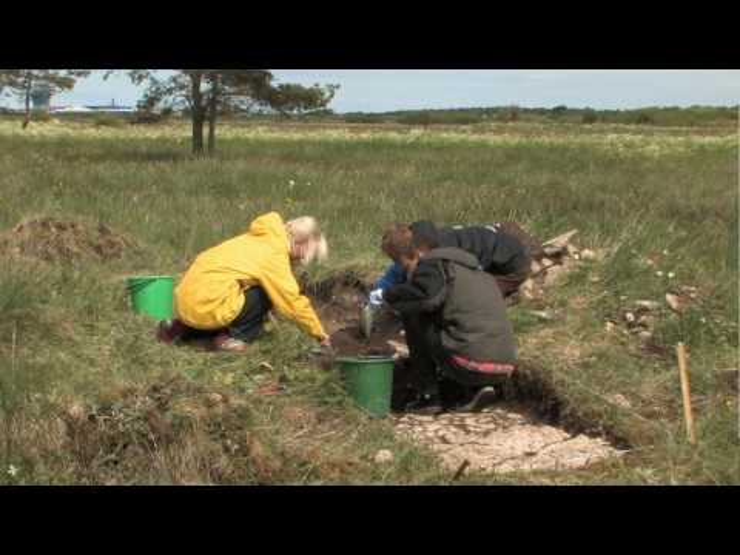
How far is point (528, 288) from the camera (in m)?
6.41
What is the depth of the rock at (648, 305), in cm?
597.7
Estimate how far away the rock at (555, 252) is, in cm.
691.4
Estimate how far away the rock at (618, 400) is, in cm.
460.2
